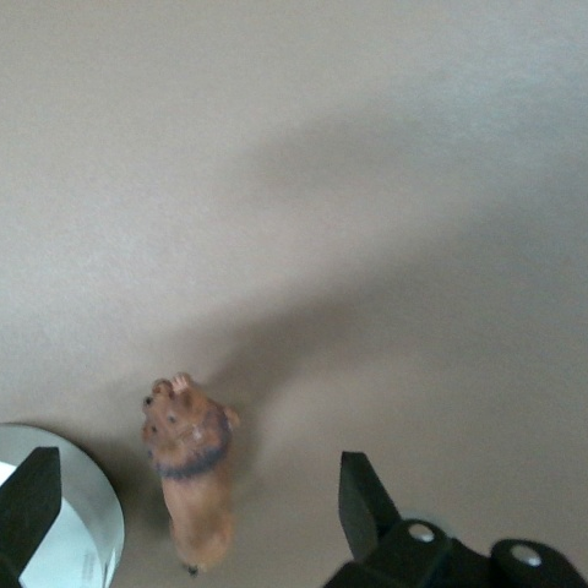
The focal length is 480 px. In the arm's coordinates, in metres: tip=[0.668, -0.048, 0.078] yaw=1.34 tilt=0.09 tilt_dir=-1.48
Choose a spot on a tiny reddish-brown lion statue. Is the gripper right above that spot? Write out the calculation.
Tiny reddish-brown lion statue: pixel (192, 472)
Where the gripper would land: (207, 456)
Gap right in the picture ≈ -0.006 m
Gap up in the picture ≈ -0.006 m
Picture right, in the arm's axes = (cos(yaw), sin(yaw)) = (cos(1.34), sin(1.34)) = (0.229, 0.973)
Picture up, in the arm's axes = (-sin(yaw), cos(yaw)) = (-0.973, 0.229)
Move = gap right × picture right + gap up × picture up = -0.006 × (0.229, 0.973) + (-0.006) × (-0.973, 0.229) = (0.004, -0.007) m
Target = tip + move = (0.668, -0.048) + (0.004, -0.007) = (0.672, -0.055) m
Length of the move = √(0.004² + (-0.007)²) = 0.008 m
Lined up (within 0.02 m)? 0.008 < 0.02, so yes
